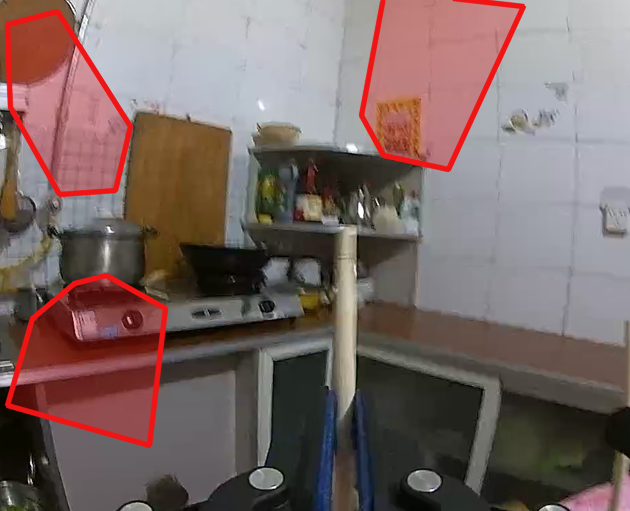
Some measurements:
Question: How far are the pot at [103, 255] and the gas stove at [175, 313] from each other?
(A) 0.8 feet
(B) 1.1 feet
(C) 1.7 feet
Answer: A

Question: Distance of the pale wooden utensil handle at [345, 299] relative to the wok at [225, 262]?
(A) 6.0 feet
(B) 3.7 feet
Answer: B

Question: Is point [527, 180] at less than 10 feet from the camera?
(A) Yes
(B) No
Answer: A

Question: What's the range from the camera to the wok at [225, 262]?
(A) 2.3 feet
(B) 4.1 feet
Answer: B

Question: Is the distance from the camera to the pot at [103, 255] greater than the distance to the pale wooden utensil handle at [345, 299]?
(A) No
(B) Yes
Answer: B

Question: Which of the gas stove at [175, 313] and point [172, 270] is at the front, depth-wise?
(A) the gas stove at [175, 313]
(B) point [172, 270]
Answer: A

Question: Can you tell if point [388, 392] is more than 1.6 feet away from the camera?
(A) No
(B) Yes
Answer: B

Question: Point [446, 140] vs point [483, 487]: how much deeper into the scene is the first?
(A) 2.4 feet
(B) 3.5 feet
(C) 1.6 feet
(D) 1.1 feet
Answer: A

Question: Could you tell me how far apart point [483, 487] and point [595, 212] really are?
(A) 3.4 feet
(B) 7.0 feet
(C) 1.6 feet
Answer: A

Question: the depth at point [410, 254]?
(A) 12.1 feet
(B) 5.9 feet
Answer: B

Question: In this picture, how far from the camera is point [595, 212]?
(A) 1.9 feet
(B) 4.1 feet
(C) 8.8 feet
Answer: B

